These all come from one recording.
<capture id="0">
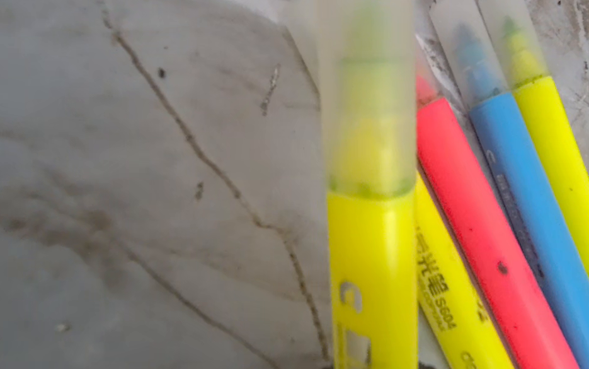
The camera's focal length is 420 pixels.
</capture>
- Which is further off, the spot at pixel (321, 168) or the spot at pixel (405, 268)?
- Between the spot at pixel (405, 268) and the spot at pixel (321, 168), the one that lies farther from the camera is the spot at pixel (321, 168).
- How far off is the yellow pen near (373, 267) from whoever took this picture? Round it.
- The yellow pen near (373, 267) has a depth from the camera of 7 centimetres.
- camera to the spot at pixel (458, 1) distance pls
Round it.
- The scene depth at the spot at pixel (458, 1) is 13 centimetres.
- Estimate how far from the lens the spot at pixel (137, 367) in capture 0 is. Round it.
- The z-distance from the camera to the spot at pixel (137, 367) in capture 0 is 10 centimetres.
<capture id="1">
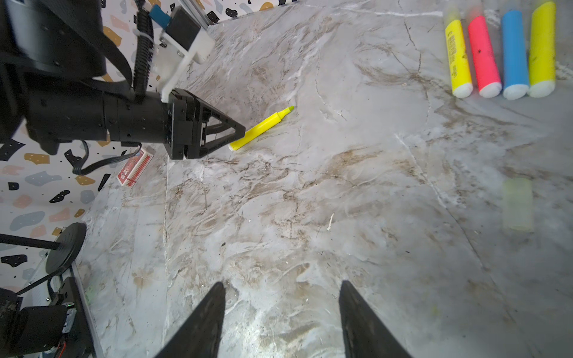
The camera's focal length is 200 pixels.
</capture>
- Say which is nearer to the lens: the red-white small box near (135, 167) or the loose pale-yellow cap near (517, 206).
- Comparing the red-white small box near (135, 167) with the loose pale-yellow cap near (517, 206), the nearer to the camera is the loose pale-yellow cap.
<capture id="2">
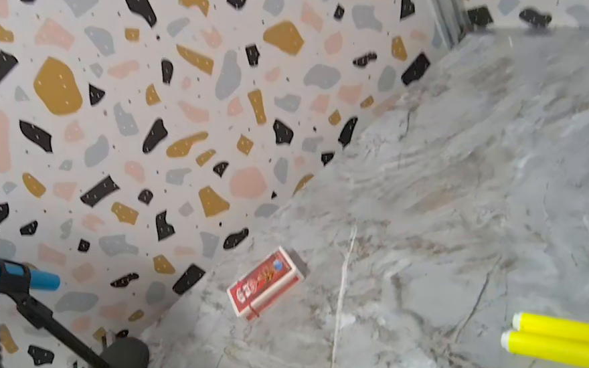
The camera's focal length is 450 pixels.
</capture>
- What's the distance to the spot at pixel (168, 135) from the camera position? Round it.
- As far as I can tell, the spot at pixel (168, 135) is 66 centimetres from the camera.
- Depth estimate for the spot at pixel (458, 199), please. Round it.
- The distance from the camera to the spot at pixel (458, 199) is 50 centimetres.
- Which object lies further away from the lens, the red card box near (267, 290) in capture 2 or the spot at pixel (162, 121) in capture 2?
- Out of the red card box near (267, 290) in capture 2 and the spot at pixel (162, 121) in capture 2, the one further from the camera is the spot at pixel (162, 121) in capture 2.
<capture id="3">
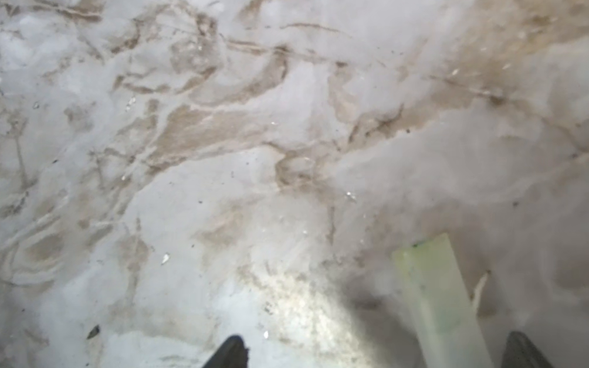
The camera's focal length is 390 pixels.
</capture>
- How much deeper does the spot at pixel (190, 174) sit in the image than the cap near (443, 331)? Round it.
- Seen from the camera, the spot at pixel (190, 174) lies further off than the cap near (443, 331) by about 5 centimetres.
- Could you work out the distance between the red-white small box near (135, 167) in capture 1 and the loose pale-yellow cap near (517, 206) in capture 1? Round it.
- The loose pale-yellow cap near (517, 206) in capture 1 lies at a distance from the red-white small box near (135, 167) in capture 1 of about 61 centimetres.
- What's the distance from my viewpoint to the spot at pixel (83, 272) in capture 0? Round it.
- The spot at pixel (83, 272) in capture 0 sits 10 centimetres from the camera.
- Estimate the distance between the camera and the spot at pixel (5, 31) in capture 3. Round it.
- The spot at pixel (5, 31) in capture 3 appears at a camera distance of 22 centimetres.
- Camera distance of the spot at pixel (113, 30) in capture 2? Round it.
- The camera is separated from the spot at pixel (113, 30) in capture 2 by 60 centimetres.
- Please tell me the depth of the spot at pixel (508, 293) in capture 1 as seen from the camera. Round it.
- Relative to the camera, the spot at pixel (508, 293) in capture 1 sits at a depth of 14 centimetres.
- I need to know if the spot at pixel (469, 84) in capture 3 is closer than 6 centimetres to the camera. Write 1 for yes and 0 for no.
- 0
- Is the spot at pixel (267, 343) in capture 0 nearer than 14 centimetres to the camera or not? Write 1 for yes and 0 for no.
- 1
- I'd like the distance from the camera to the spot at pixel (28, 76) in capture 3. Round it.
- The spot at pixel (28, 76) in capture 3 lies at roughly 21 centimetres from the camera.
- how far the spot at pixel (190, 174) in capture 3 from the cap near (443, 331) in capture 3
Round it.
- The distance of the spot at pixel (190, 174) in capture 3 from the cap near (443, 331) in capture 3 is about 10 centimetres.
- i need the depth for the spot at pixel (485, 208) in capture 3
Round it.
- From where the picture was taken, the spot at pixel (485, 208) in capture 3 is about 10 centimetres away.
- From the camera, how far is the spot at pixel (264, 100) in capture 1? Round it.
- The scene depth at the spot at pixel (264, 100) in capture 1 is 36 centimetres.
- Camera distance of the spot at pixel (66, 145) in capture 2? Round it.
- The range from the camera to the spot at pixel (66, 145) in capture 2 is 60 centimetres.
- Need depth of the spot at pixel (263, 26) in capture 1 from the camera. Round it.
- The distance from the camera to the spot at pixel (263, 26) in capture 1 comes out to 48 centimetres.
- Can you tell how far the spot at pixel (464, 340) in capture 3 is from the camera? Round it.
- From the lens, the spot at pixel (464, 340) in capture 3 is about 10 centimetres away.
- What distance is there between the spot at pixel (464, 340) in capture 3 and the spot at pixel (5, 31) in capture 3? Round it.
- Straight-line distance, the spot at pixel (464, 340) in capture 3 to the spot at pixel (5, 31) in capture 3: 25 centimetres.
